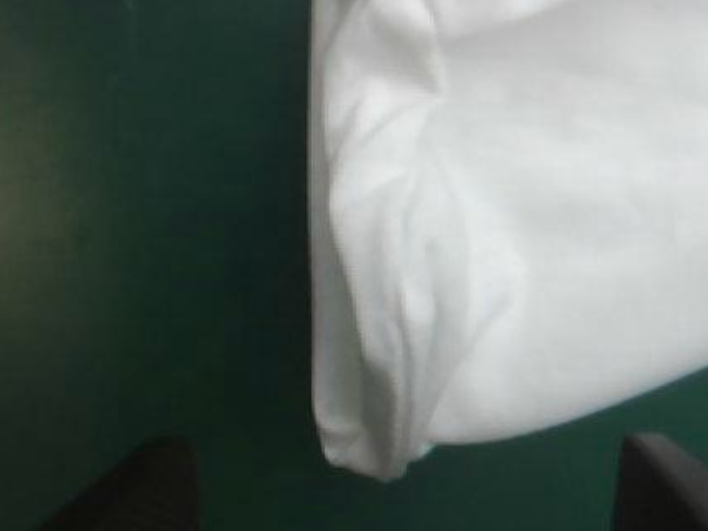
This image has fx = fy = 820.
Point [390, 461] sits 176mm from the camera.
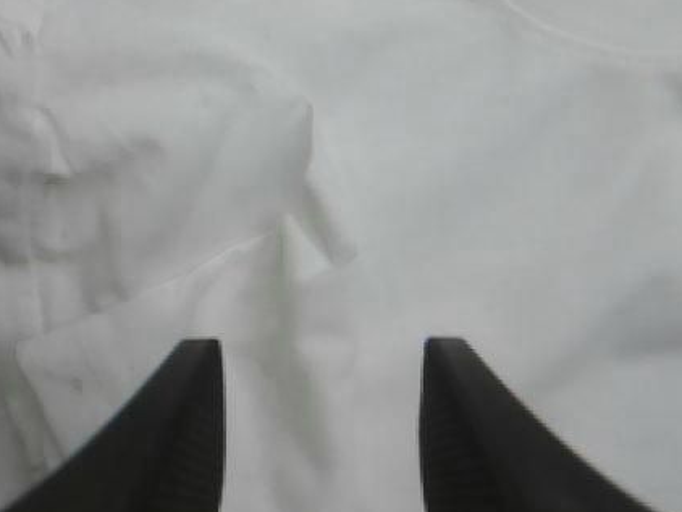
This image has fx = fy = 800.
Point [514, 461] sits 85mm from the camera.
